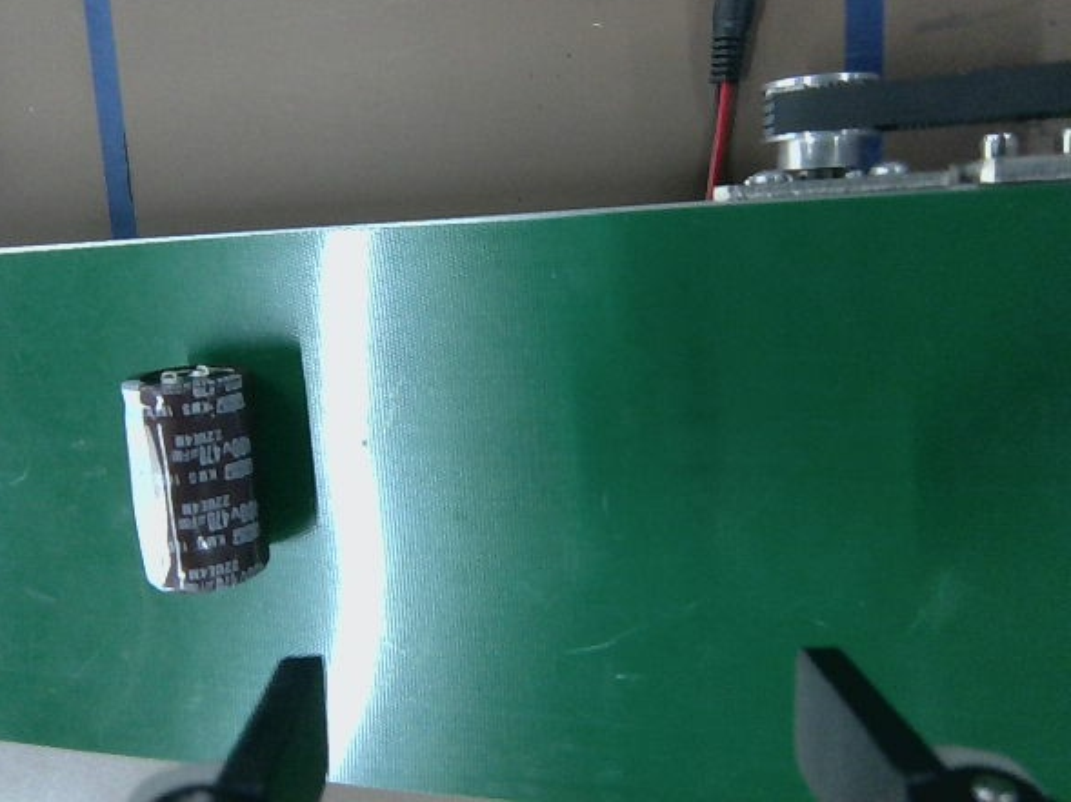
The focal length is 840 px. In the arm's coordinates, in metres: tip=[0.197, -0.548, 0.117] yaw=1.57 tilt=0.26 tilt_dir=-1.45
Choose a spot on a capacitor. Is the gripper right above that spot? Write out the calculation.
Capacitor: at (199, 481)
Where the gripper would land: (593, 579)
Gap right in the picture ≈ -0.097 m
Gap up in the picture ≈ 0.025 m
Picture right, in the arm's axes = (cos(yaw), sin(yaw)) = (cos(1.57), sin(1.57)) = (0.001, 1.000)
Picture up, in the arm's axes = (-sin(yaw), cos(yaw)) = (-1.000, 0.001)
Move = gap right × picture right + gap up × picture up = -0.097 × (0.001, 1.000) + 0.025 × (-1.000, 0.001) = (-0.025, -0.097) m
New position = tip + move = (0.197, -0.548) + (-0.025, -0.097) = (0.172, -0.645) m
Distance to move = √((-0.025)² + (-0.097)²) = 0.100 m
Lined up (within 0.02 m)? 0.100 ≥ 0.02, so no
